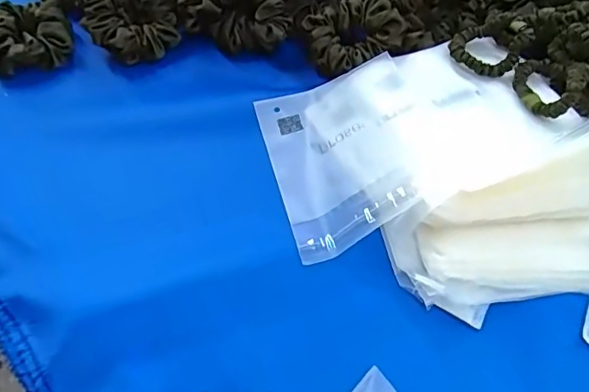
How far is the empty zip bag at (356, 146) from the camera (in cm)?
45.0
